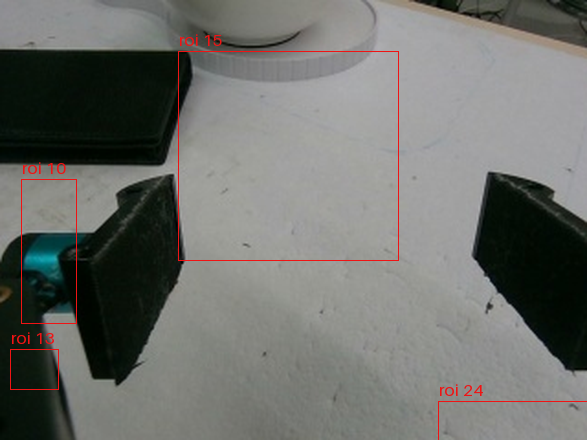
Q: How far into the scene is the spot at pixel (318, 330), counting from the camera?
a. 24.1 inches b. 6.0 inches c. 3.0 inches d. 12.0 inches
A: b. 6.0 inches
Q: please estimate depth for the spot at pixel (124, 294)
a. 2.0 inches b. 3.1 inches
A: b. 3.1 inches
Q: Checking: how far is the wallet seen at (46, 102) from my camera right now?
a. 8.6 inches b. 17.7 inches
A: a. 8.6 inches
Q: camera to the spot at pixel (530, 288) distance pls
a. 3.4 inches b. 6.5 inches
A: a. 3.4 inches
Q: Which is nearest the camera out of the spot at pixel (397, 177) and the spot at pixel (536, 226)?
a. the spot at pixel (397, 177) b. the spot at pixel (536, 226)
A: b. the spot at pixel (536, 226)
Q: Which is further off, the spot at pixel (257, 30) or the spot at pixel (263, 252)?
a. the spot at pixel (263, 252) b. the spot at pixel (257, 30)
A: b. the spot at pixel (257, 30)
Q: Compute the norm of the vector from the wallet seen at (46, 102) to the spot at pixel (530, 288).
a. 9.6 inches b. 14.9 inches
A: a. 9.6 inches
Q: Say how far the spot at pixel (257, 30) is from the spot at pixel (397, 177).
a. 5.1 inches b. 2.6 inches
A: a. 5.1 inches
